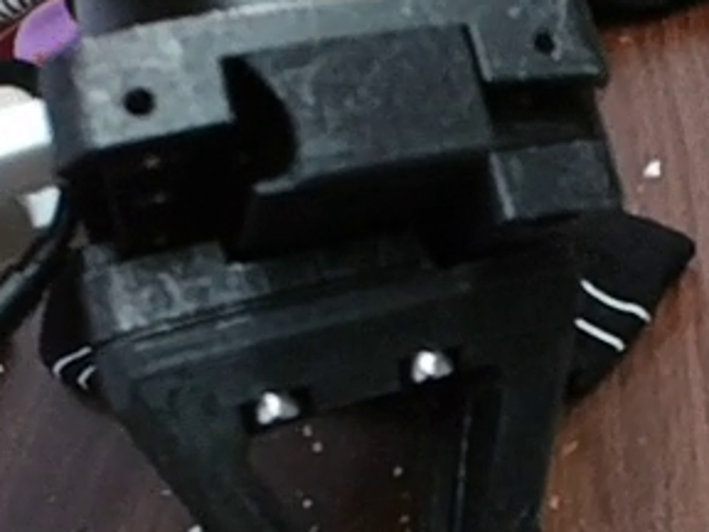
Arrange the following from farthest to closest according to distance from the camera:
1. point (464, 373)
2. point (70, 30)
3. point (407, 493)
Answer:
1. point (70, 30)
2. point (407, 493)
3. point (464, 373)

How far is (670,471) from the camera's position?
0.489 feet

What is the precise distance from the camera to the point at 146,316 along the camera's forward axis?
0.098m

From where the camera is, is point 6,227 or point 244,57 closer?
point 244,57

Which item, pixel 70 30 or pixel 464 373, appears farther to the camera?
pixel 70 30

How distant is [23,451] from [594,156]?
7.62 inches

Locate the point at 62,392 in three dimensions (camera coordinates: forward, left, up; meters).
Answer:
(0.241, 0.089, -0.036)

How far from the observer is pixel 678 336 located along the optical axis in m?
0.174

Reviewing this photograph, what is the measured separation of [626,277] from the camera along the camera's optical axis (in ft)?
0.593

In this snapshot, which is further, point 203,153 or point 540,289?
point 540,289

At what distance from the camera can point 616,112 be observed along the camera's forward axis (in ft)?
0.810

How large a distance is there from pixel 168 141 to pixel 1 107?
40 millimetres

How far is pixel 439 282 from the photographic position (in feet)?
0.349

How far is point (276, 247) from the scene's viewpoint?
100mm

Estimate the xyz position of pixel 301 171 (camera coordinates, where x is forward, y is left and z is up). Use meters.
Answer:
(0.082, 0.005, 0.009)

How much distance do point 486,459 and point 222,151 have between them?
55mm

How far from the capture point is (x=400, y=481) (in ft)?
0.563

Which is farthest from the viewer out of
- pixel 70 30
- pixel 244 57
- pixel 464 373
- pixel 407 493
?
pixel 70 30

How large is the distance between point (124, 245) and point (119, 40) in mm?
30

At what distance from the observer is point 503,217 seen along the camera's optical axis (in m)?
0.093

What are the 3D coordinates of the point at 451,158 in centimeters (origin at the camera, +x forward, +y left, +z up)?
(8.6, -1.0, 1.1)

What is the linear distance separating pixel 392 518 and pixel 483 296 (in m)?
0.075

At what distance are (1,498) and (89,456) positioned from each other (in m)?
0.032
